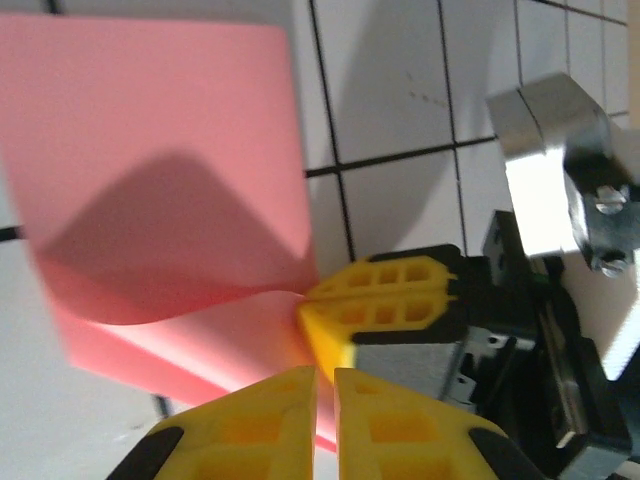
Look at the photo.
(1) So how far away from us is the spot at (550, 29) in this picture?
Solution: Somewhere near 329 mm.
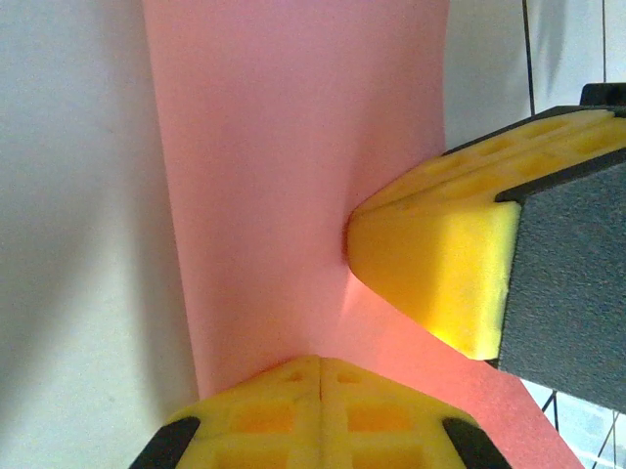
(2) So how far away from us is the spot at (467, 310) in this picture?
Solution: Somewhere near 74 mm.
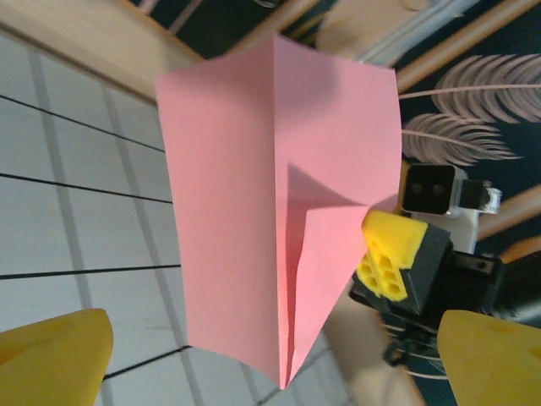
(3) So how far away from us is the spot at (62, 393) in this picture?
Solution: Somewhere near 74 mm.
